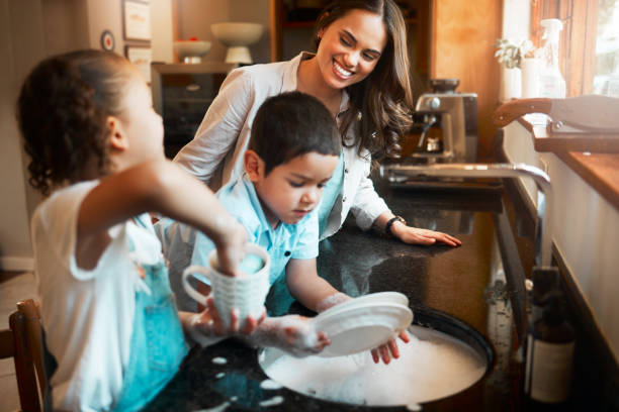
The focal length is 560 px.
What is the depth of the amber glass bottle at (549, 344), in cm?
70.6
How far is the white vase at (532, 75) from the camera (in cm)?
253.7
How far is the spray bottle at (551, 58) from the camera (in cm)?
214.3
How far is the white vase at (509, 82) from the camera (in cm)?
302.0
